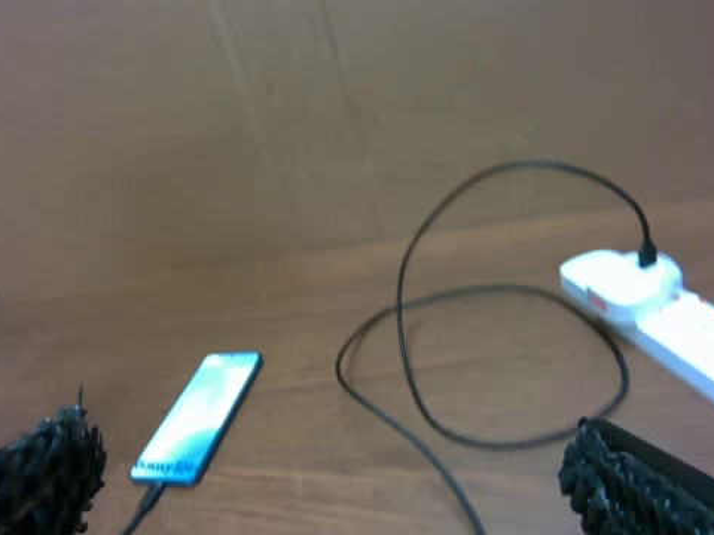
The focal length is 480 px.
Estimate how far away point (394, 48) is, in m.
0.563
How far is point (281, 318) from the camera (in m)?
0.595
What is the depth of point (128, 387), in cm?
56.2
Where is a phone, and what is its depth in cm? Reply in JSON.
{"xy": [173, 462], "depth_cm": 43.2}
